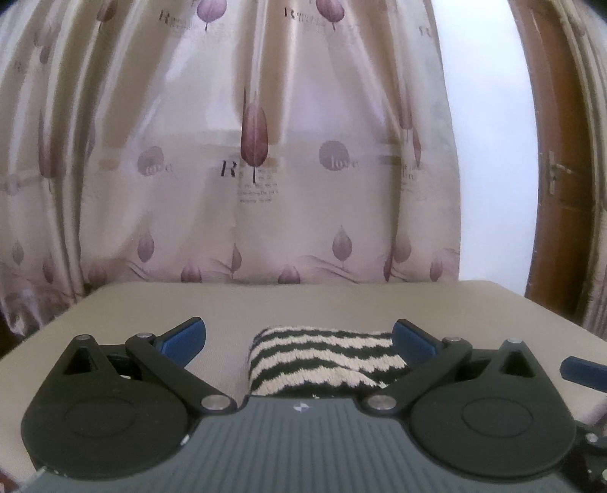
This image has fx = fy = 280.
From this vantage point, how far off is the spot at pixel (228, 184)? 66.6 cm.
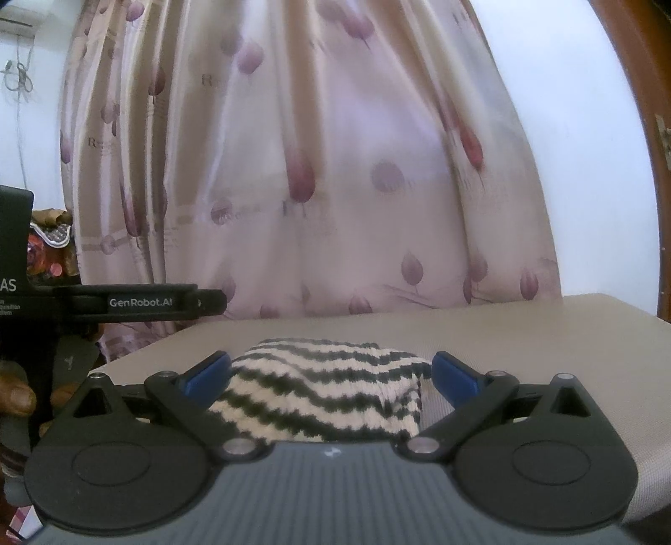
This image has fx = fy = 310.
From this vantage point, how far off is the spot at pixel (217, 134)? 81.8 cm.
